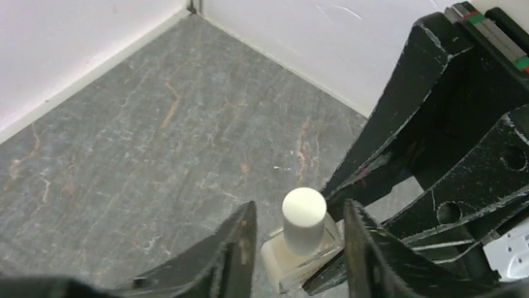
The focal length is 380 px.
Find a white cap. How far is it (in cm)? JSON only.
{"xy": [304, 207], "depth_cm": 13.3}
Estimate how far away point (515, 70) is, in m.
0.118
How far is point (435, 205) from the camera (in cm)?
14.1
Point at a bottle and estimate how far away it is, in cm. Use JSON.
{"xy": [309, 239], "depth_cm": 14.3}
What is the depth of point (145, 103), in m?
0.713
